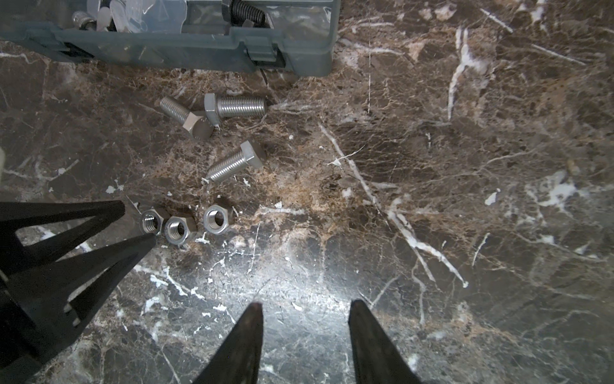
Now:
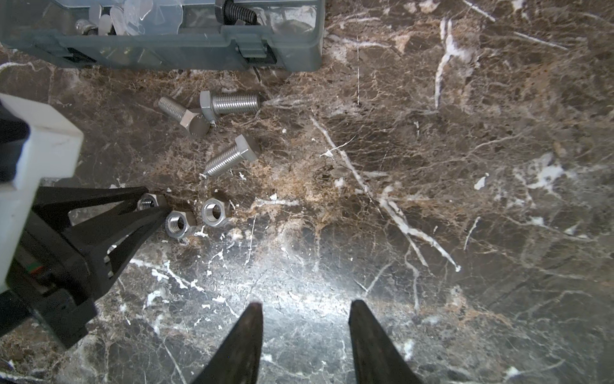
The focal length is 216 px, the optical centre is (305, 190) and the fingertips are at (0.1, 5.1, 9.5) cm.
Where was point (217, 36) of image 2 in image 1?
[225, 37]
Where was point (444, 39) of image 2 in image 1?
[460, 48]
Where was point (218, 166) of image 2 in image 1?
[221, 172]
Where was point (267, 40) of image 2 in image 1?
[278, 44]
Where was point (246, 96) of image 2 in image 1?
[253, 99]
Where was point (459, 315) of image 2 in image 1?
[465, 331]
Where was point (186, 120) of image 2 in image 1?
[190, 123]
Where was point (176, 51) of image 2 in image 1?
[180, 50]
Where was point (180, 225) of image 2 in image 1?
[180, 231]
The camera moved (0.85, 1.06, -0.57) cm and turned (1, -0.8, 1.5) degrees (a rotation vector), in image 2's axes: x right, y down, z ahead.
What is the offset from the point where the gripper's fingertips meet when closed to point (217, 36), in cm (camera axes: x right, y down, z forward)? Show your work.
Same point in image 1: (225, 37)
Lens distortion: small
Corrected for the turn = (225, 37) rotated by (-1, 0.8, -1.5) degrees = (225, 45)
Shift in y = 45 - 36 = 9 px, too small to triangulate
Depth by eye ≈ 16.0 cm
Right of the camera ≈ -6.6 cm
Down from the camera ≈ -10.7 cm
Offset = (right, down, depth) - fingertips = (-6.6, -10.7, 16.0) - (0.1, 5.1, 9.5) = (-6.7, -15.8, 6.5) cm
Between the fingers? no
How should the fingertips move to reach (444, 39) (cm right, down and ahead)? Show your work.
Same point in image 1: (460, 48)
Lens distortion: small
Corrected for the turn = (460, 48) rotated by (-1, 0.8, -1.5) degrees = (459, 48)
Shift in x = 459 - 444 = 15 px
Pixels from centre = 459 - 305 = 154 px
Depth = (focal length · move right - pixels from centre · move ahead) / shift = (216 · 0.85 - 154 · (-0.57)) / 15 = (183.6 - (-87.78)) / 15 = 271.38 / 15 = 18.1 cm
Right of the camera ≈ 11.7 cm
Down from the camera ≈ -11.8 cm
Offset = (right, down, depth) - fingertips = (11.7, -11.8, 18.1) - (0.1, 5.1, 9.5) = (11.6, -16.9, 8.6) cm
Between the fingers? no
